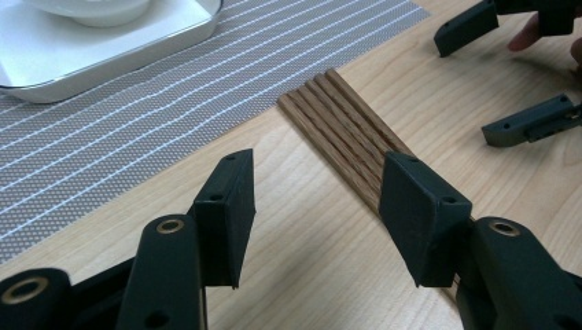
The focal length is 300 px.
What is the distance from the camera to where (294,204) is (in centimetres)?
15.6

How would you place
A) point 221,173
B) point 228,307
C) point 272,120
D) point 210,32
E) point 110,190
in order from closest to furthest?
1. point 221,173
2. point 228,307
3. point 110,190
4. point 272,120
5. point 210,32

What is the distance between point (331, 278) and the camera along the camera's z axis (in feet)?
0.454

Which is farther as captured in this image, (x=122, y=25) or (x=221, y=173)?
(x=122, y=25)

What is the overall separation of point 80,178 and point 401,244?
0.156m

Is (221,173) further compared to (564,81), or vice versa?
(564,81)

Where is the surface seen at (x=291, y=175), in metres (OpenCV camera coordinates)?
(0.000, 0.005, 0.164)

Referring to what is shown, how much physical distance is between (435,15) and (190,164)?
23.7 centimetres

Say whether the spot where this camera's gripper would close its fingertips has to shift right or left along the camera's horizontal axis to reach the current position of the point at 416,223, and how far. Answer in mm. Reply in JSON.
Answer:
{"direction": "right", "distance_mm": 25}

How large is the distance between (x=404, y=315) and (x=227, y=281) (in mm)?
93

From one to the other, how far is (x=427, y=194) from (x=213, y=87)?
0.501 feet

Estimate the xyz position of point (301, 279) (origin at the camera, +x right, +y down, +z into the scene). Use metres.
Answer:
(0.005, 0.052, 0.137)

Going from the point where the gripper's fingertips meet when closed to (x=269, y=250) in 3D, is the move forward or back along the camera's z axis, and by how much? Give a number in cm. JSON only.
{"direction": "forward", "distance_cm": 2.9}

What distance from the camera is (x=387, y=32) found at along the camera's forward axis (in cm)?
23.5

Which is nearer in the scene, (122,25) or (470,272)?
(470,272)

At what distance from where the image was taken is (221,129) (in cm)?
17.3

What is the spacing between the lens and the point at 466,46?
0.234 metres

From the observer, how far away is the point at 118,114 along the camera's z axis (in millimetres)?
173

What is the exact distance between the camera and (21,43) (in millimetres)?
194

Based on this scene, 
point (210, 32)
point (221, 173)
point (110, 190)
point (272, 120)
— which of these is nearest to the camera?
point (221, 173)

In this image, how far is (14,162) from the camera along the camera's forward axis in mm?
154

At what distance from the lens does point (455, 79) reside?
0.214 metres

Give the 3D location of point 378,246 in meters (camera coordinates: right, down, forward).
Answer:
(0.043, 0.040, 0.148)

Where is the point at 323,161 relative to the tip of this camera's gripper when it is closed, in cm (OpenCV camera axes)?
(0.9, -1.0, 5.6)

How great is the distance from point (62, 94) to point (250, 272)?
0.149 metres

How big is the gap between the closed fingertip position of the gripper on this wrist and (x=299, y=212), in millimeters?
44

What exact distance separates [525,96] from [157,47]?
0.829 feet
